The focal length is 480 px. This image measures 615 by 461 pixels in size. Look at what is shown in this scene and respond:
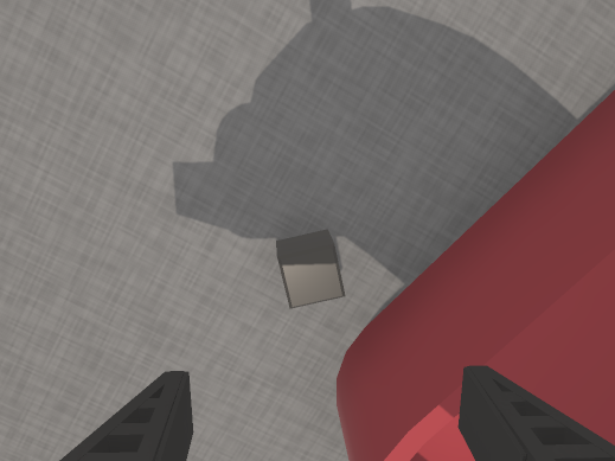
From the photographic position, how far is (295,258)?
199mm

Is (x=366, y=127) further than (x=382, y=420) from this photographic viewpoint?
Yes

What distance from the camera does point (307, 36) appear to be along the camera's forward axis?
0.198 m

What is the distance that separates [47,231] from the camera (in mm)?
212

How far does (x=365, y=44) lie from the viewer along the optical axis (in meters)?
0.201

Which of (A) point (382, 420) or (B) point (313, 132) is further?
(B) point (313, 132)

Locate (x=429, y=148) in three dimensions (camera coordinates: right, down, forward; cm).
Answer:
(5.4, -3.6, 21.6)

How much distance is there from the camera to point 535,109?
8.47 inches

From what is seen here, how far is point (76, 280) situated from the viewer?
0.219 metres

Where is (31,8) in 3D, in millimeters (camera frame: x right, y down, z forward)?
(-111, -89, 186)

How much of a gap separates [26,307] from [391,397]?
16.9 cm

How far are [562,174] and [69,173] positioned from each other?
208mm

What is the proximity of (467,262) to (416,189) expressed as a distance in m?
0.039

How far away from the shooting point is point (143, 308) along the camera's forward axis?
22.6 cm

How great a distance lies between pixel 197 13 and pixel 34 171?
98 millimetres

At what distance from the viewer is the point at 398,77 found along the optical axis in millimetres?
206
